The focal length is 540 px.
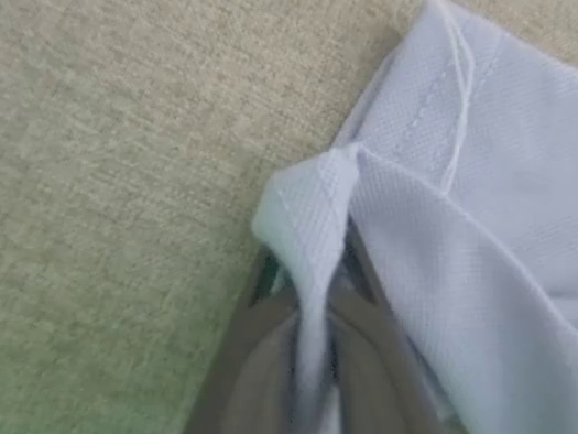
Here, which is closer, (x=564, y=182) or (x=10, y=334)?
(x=10, y=334)

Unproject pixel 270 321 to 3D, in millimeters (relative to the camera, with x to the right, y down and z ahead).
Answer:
(-3, 14, 77)

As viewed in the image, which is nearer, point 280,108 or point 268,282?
point 268,282

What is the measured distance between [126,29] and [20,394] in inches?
2.60

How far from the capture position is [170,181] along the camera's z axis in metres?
0.099

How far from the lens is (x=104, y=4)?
9.7 centimetres

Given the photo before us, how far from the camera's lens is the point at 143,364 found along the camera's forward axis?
95 millimetres

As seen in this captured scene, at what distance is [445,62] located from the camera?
11.0cm

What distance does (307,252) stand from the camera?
0.268 feet

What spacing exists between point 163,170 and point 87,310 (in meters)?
0.028

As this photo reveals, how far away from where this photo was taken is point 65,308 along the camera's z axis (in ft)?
0.301

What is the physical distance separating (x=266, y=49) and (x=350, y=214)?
0.038m

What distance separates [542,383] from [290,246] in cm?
6.1

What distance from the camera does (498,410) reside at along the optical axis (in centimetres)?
10.4

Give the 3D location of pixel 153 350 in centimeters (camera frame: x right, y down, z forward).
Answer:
(-2.4, 2.3, 9.6)

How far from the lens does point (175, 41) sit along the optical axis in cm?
10.1

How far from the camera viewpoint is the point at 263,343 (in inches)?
2.89

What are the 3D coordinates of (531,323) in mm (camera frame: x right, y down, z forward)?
(47, 20, 104)

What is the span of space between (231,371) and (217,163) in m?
0.044

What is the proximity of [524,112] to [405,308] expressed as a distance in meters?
0.050

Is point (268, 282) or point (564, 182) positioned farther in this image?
point (564, 182)
